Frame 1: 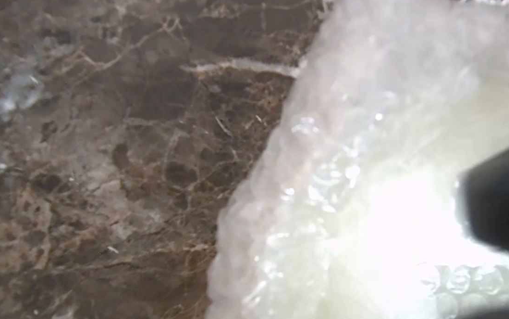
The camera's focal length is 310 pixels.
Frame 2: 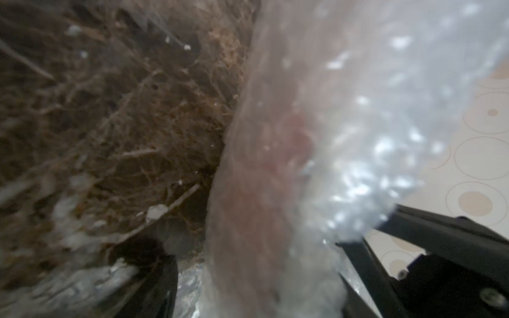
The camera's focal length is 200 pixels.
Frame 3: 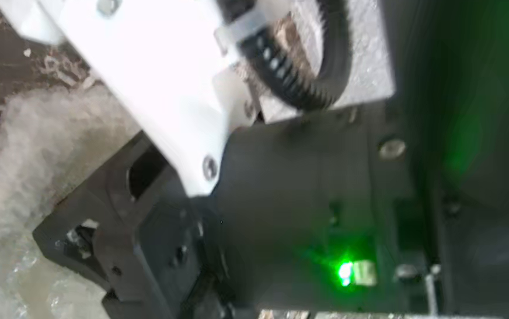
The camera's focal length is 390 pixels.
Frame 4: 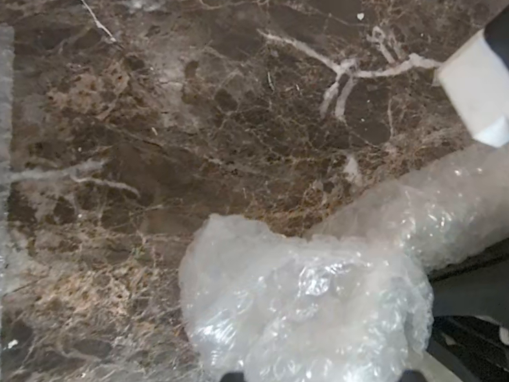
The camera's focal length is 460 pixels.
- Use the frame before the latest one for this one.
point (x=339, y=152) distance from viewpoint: 103 mm.
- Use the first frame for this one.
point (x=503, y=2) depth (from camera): 149 mm.
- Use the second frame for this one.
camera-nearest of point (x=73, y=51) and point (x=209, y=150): Point (x=73, y=51).
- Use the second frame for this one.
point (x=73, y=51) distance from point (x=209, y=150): 64 mm.
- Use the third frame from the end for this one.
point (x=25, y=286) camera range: 59 mm.
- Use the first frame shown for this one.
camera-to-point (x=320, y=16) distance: 136 mm.
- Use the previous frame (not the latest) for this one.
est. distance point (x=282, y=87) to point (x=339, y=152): 24 mm.
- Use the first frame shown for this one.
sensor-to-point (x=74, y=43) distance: 125 mm.
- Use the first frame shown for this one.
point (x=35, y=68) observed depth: 123 mm.
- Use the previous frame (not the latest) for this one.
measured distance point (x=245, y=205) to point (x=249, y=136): 21 mm.
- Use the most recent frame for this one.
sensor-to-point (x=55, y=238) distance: 196 mm.
